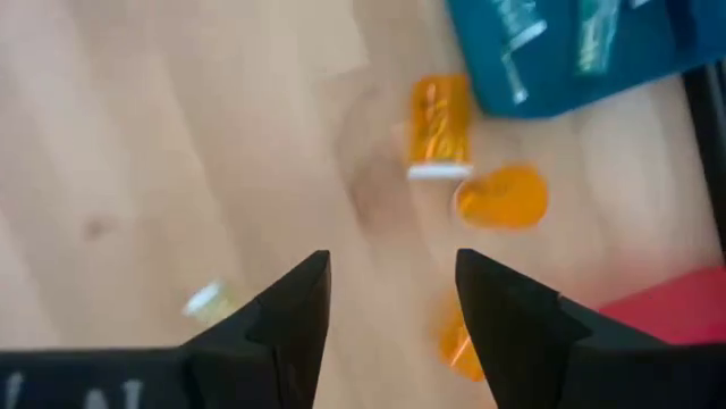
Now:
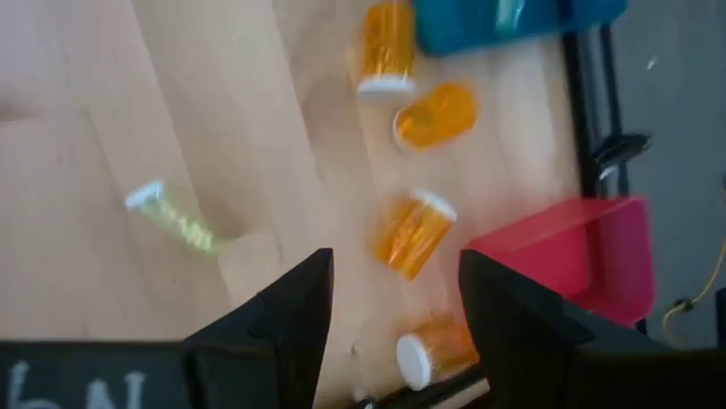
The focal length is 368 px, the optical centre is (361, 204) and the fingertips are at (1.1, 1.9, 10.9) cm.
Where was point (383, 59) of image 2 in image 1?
[432, 141]
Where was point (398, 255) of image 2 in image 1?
[464, 351]
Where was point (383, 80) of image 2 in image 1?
[435, 165]
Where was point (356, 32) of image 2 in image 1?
[404, 106]
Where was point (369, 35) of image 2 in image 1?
[417, 110]
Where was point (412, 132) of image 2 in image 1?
[476, 207]
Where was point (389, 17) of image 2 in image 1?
[439, 90]
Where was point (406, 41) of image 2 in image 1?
[459, 114]
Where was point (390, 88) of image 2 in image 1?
[443, 173]
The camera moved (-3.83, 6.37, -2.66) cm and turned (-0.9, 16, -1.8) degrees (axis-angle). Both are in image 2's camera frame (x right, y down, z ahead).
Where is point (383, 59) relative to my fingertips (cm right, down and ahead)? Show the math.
In image 1: (432, 141)
Lens distortion: small
Without the rotation = (432, 141) rotated by (0.9, -16, 1.8) degrees = (330, 137)
Shift in y = 137 - 59 = 78 px
Pixels from centre = 137 - 204 = -67 px
Depth = (focal length * move down - pixels from centre * move ahead) / shift = (368 * 6.37 - (-67) * (-2.66)) / 78 = (2344.16 - 178.22) / 78 = 2165.94 / 78 = 27.8 cm
Right of the camera = (x - centre x) * depth / focal length = (383 - 361) * 27.8 / 368 = 1.7 cm
Down from the camera = (y - centre y) * depth / focal length = (59 - 204) * 27.8 / 368 = -11.0 cm
From the fingertips = (right, down, depth) - fingertips = (1.7, -11.0, 27.8) - (1.1, 1.9, 10.9) = (0.6, -12.9, 16.9) cm
Between the fingers? no
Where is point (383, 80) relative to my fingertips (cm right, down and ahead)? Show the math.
In image 1: (435, 165)
Lens distortion: small
Without the rotation = (435, 165) rotated by (0.9, -16, 1.8) degrees = (333, 161)
Shift in y = 161 - 80 = 81 px
Pixels from centre = 161 - 204 = -43 px
Depth = (focal length * move down - pixels from centre * move ahead) / shift = (368 * 6.37 - (-43) * (-2.66)) / 81 = (2344.16 - 114.38) / 81 = 2229.78 / 81 = 27.5 cm
Right of the camera = (x - centre x) * depth / focal length = (383 - 361) * 27.5 / 368 = 1.6 cm
Down from the camera = (y - centre y) * depth / focal length = (80 - 204) * 27.5 / 368 = -9.3 cm
From the fingertips = (right, down, depth) - fingertips = (1.6, -9.3, 27.5) - (1.1, 1.9, 10.9) = (0.5, -11.2, 16.6) cm
Between the fingers? no
